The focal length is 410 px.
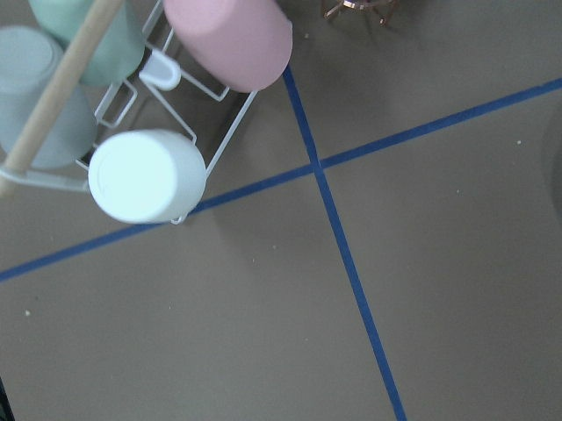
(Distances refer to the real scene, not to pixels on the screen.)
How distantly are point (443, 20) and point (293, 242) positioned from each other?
27.0 centimetres

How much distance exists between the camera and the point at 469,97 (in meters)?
0.408

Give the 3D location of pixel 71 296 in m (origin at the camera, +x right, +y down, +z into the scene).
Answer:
(-0.224, 0.090, 0.436)

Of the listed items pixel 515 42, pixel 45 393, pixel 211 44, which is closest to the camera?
pixel 211 44

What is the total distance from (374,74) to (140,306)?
0.342m

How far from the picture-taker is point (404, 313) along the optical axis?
0.416 meters

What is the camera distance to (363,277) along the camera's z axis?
41.7cm

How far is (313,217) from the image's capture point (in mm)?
419

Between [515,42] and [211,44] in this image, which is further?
[515,42]

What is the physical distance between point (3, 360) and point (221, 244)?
27.3 centimetres

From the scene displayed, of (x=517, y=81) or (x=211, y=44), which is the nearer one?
(x=211, y=44)

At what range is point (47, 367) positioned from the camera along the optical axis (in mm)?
439

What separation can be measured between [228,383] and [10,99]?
0.325m

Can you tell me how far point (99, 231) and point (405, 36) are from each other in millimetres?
375

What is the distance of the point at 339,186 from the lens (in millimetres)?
417

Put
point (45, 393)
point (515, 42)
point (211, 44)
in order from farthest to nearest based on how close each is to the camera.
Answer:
point (45, 393), point (515, 42), point (211, 44)

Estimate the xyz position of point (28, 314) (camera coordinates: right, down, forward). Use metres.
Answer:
(-0.273, 0.111, 0.440)

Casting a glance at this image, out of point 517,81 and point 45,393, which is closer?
point 517,81

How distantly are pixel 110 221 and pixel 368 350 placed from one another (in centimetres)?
30.2

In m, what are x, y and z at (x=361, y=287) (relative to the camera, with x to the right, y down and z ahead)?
(0.082, 0.077, 0.418)

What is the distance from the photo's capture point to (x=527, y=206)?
1.333 ft

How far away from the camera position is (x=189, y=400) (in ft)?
1.412

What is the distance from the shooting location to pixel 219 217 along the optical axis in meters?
0.425
